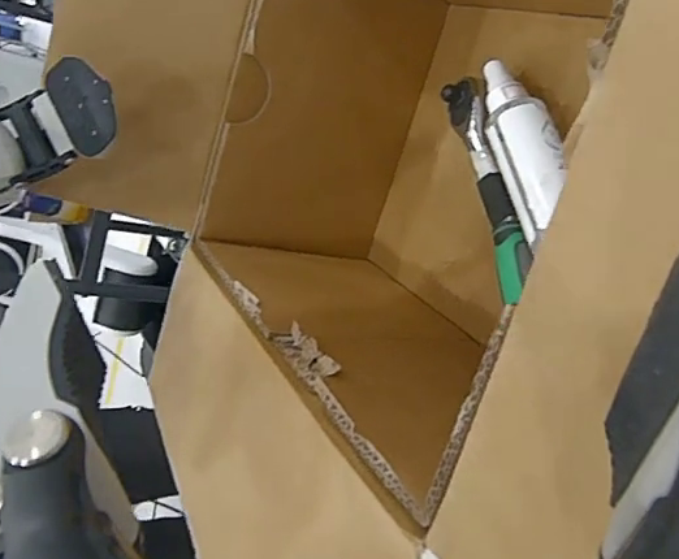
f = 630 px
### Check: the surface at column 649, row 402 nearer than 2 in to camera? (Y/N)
N.

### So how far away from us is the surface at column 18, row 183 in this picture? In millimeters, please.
390

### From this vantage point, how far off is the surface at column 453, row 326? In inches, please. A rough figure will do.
18

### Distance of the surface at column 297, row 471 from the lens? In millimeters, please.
305

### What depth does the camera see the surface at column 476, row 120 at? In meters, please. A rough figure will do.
0.39

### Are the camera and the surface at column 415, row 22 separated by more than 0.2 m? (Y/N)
Y.

